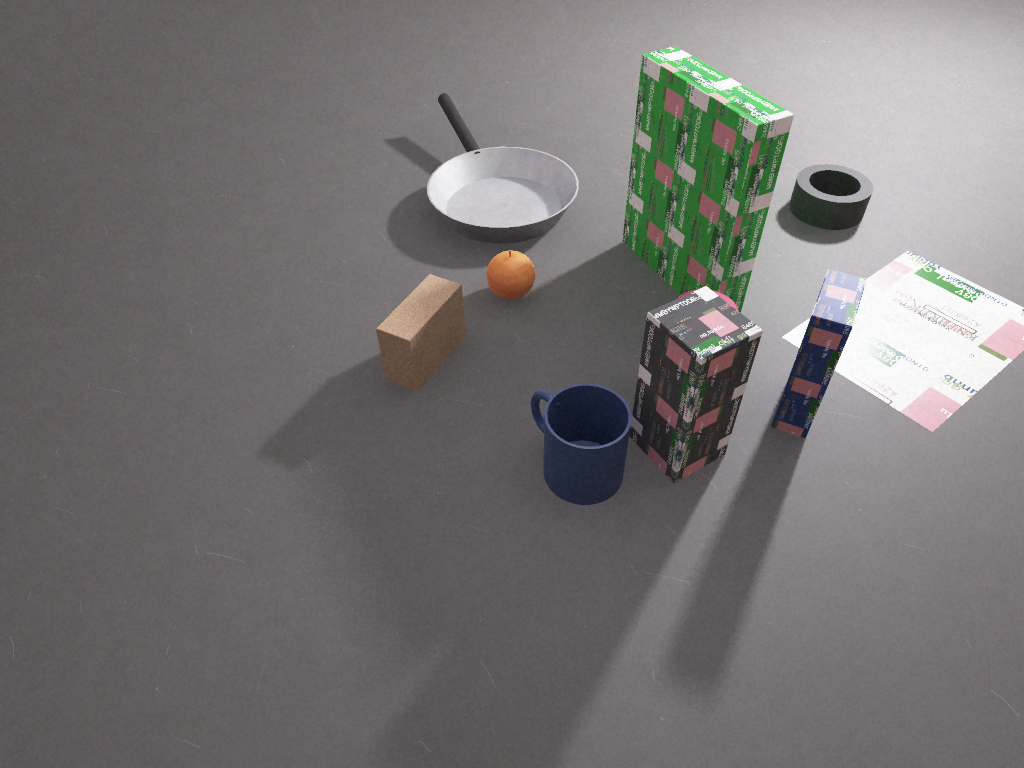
Prompt: What distance is the spot at column 905, row 369 from the camera at?
1) 35.6 in
2) 163.8 in
3) 76.4 in
Response: 1) 35.6 in

Prompt: Could you check if the box at column 691, row 381 is closer to the camera than 40 in?
1) Yes
2) No
Response: 1) Yes

Prompt: Of the spot at column 867, row 635 and the pan at column 500, row 188, which has the smaller depth?
1) the pan at column 500, row 188
2) the spot at column 867, row 635
Response: 2) the spot at column 867, row 635

Prompt: Which of these is closer to the viewer: the spot at column 738, row 269 or the spot at column 515, row 629?
1) the spot at column 515, row 629
2) the spot at column 738, row 269
Response: 1) the spot at column 515, row 629

Prompt: distance from camera to the spot at column 408, row 358?
1) 73.4 in
2) 33.7 in
3) 15.5 in
4) 159.8 in
Response: 2) 33.7 in

Prompt: Please tell me the depth of the spot at column 521, row 296 as seen from the camera.
1) 139.4 in
2) 262.2 in
3) 74.1 in
4) 39.4 in
Response: 4) 39.4 in

Prompt: Along the viewing direction, how far away is the spot at column 497, row 221?
1) 26.0 in
2) 78.0 in
3) 45.0 in
Response: 3) 45.0 in

